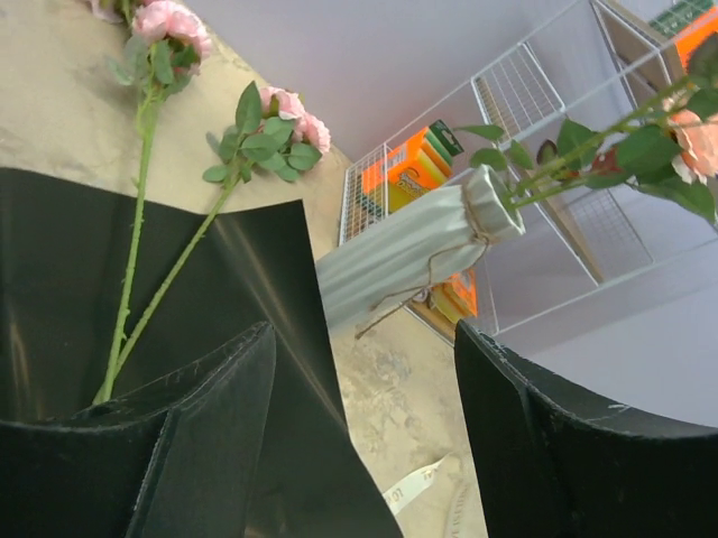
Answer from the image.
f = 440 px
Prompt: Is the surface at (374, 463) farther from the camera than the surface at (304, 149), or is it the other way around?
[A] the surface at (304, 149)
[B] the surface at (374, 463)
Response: A

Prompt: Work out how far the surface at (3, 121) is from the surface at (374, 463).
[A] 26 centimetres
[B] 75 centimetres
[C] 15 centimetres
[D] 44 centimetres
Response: D

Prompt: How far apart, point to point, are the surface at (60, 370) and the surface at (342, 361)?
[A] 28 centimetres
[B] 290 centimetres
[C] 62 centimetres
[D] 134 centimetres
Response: A

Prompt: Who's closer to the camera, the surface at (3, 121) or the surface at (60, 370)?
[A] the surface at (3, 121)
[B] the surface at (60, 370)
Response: B

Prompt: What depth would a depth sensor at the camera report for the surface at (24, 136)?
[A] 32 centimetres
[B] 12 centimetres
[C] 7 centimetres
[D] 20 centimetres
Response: A

